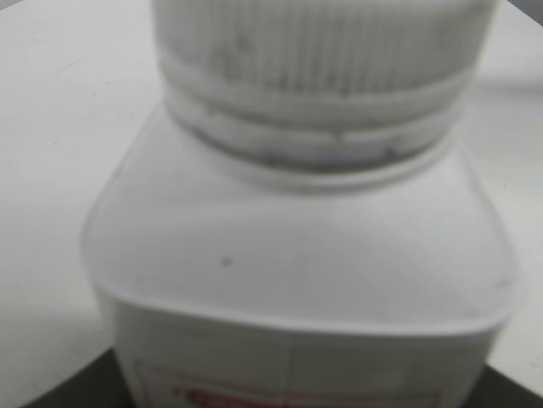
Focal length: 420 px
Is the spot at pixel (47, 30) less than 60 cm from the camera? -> yes
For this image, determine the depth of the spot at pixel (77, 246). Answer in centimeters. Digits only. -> 17.1
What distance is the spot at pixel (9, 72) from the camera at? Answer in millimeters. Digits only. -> 307
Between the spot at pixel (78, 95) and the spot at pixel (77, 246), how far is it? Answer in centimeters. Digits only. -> 14.6
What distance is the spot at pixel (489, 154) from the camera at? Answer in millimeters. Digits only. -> 227
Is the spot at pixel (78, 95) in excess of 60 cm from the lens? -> no
